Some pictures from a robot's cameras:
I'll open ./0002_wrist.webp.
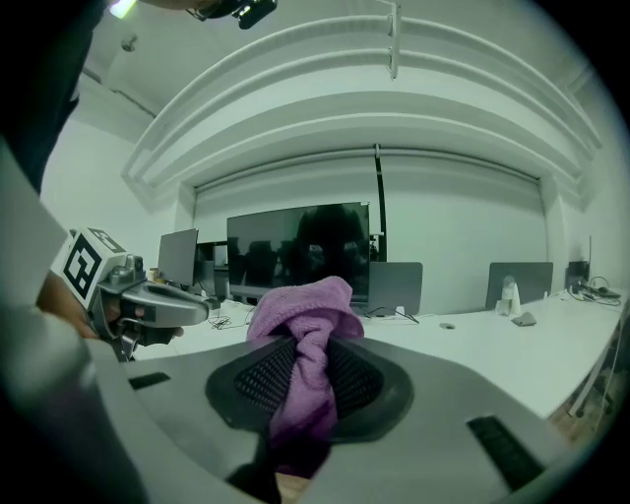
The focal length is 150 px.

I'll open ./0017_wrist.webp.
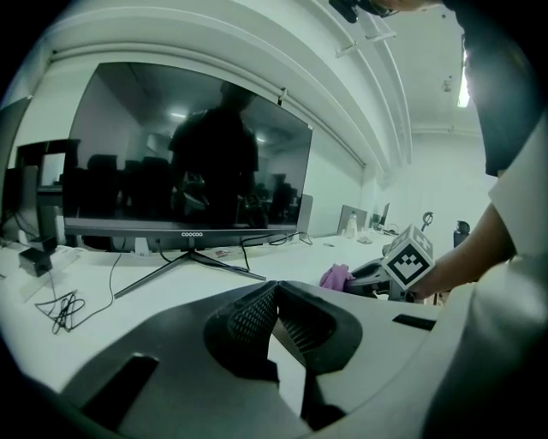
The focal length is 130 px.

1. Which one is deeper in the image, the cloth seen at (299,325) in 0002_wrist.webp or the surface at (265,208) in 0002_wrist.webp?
The surface at (265,208) in 0002_wrist.webp
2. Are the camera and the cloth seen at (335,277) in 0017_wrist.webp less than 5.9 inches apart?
Nope
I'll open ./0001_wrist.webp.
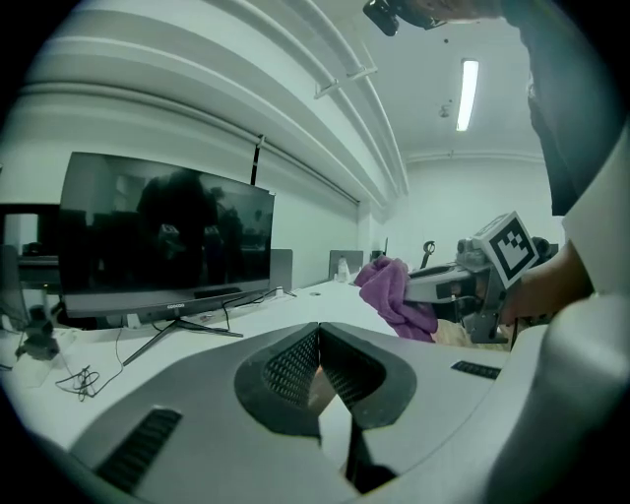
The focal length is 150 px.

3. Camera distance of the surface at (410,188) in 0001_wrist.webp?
Approximately 97.6 inches
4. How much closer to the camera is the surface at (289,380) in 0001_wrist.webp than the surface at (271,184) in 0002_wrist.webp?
38.1 inches
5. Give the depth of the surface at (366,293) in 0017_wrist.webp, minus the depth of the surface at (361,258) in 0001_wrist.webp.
-58.8 inches
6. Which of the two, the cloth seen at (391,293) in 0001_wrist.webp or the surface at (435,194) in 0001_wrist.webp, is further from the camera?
The surface at (435,194) in 0001_wrist.webp
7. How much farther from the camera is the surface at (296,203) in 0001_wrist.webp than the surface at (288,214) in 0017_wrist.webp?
31.9 inches
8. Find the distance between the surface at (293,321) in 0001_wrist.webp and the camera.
Approximately 19.8 inches
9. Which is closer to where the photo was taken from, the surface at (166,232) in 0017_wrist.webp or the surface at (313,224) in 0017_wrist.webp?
The surface at (166,232) in 0017_wrist.webp
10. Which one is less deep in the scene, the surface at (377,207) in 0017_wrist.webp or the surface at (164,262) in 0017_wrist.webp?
The surface at (164,262) in 0017_wrist.webp
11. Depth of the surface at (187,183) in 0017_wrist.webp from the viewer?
Approximately 8.6 inches
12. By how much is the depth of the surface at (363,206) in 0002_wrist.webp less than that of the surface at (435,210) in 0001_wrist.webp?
69.5 inches
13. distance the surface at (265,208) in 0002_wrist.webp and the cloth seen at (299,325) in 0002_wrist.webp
Approximately 43.0 inches
